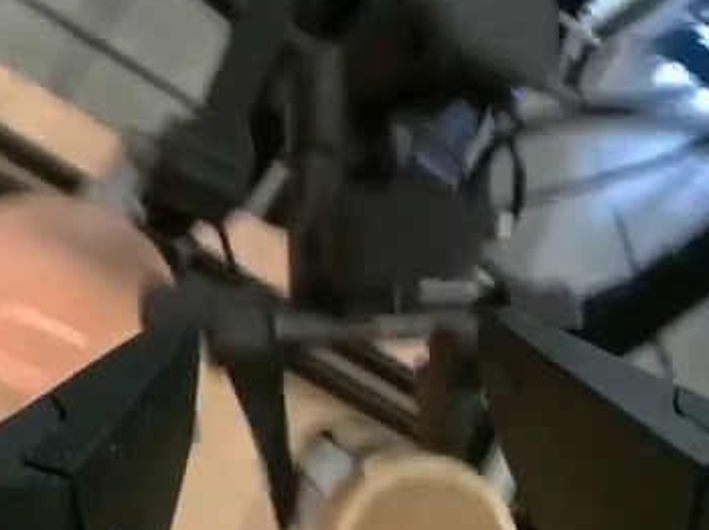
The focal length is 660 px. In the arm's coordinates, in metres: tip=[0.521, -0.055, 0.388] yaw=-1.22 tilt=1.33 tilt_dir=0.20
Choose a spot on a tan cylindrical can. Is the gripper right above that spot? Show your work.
Tan cylindrical can: pixel (404, 512)
Spot straight below the gripper: below the picture
Error right in the picture ≈ 0.084 m
Error up in the picture ≈ 0.031 m
Picture right, in the arm's axes = (cos(yaw), sin(yaw)) = (cos(-1.22), sin(-1.22)) = (0.344, -0.939)
Picture up, in the arm's axes = (-sin(yaw), cos(yaw)) = (0.939, 0.344)
Move = error right × picture right + error up × picture up = 0.084 × (0.344, -0.939) + 0.031 × (0.939, 0.344) = (0.058, -0.068) m
Target = tip + move = (0.521, -0.055) + (0.058, -0.068) = (0.579, -0.123) m
Distance to move = √(0.058² + (-0.068)²) = 0.089 m
Lined up (within 0.02 m)? 0.089 ≥ 0.02, so no
